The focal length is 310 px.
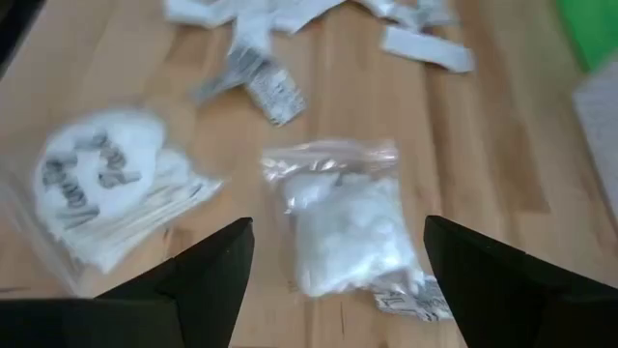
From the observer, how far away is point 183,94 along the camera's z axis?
0.753 ft

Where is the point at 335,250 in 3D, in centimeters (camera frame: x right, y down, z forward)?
(1.1, 4.1, 16.9)

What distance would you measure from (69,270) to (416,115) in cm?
25.5

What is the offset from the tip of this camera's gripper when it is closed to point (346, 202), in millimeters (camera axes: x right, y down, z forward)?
(8, -2, 80)

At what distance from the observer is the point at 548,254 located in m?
0.218

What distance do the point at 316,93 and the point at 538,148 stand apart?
0.623ft

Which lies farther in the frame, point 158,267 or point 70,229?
point 70,229

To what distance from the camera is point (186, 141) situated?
21.4cm

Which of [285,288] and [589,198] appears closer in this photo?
[285,288]

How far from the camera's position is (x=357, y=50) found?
274mm

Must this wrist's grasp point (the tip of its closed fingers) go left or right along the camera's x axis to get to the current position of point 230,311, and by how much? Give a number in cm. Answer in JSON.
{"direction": "left", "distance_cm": 3.3}

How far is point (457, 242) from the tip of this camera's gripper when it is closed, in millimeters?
37

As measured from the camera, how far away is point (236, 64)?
234mm

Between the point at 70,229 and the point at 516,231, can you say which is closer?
the point at 70,229

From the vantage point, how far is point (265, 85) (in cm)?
22.6

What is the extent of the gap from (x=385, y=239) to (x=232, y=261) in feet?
0.367

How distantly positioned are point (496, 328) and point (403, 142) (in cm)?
18.1

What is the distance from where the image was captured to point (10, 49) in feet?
0.736

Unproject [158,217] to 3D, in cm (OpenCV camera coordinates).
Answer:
(-9.1, 2.5, 18.0)

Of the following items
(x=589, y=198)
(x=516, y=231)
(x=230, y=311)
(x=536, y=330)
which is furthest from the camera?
(x=589, y=198)

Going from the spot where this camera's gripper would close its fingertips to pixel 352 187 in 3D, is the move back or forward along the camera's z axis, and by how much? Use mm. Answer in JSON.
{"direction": "forward", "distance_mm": 92}

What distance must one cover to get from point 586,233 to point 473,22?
0.219 m

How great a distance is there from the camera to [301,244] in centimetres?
18.1

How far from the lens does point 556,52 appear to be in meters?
0.312

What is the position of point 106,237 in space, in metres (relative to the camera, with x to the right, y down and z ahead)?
(-0.114, 0.034, 0.169)

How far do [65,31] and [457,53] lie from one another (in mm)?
328

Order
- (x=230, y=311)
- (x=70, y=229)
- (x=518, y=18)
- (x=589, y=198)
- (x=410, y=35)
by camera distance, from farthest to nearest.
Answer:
(x=518, y=18), (x=410, y=35), (x=589, y=198), (x=70, y=229), (x=230, y=311)
